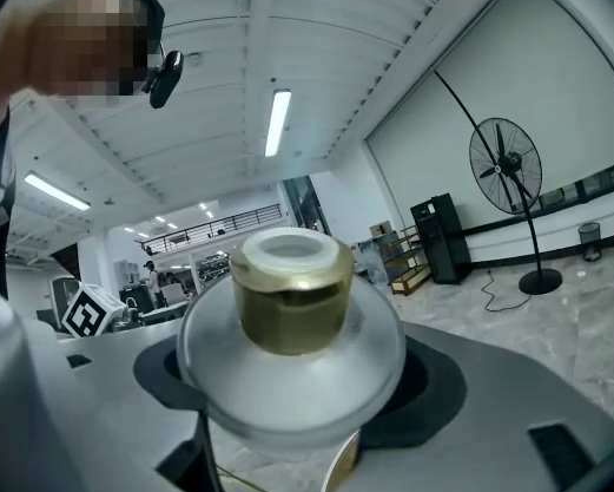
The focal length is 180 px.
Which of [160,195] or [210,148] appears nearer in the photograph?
[210,148]

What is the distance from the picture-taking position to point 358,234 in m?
4.172

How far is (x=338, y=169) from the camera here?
13.139 ft

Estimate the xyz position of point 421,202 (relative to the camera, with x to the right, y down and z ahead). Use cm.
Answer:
(186.9, -67.6, 260.8)

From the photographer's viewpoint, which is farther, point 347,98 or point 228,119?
point 347,98

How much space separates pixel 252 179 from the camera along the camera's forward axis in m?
3.635

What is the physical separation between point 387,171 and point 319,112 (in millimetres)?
1599

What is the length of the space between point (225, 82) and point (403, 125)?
2.613 meters

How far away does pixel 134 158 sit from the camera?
5.650 feet

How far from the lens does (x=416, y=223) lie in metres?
2.152

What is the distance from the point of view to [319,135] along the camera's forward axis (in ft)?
9.998

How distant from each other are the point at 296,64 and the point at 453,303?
305.7 centimetres

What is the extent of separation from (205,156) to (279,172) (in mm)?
1734

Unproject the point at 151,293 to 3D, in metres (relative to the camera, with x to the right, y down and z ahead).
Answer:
(-3.377, 1.113, 3.089)

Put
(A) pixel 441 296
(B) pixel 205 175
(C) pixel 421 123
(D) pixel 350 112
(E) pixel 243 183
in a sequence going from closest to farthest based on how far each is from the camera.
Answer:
(A) pixel 441 296 < (C) pixel 421 123 < (D) pixel 350 112 < (B) pixel 205 175 < (E) pixel 243 183

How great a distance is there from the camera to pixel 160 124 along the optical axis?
1.469 meters

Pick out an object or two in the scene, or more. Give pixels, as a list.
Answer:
- frosted glass container (289, 297)

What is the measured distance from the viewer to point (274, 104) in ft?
5.233
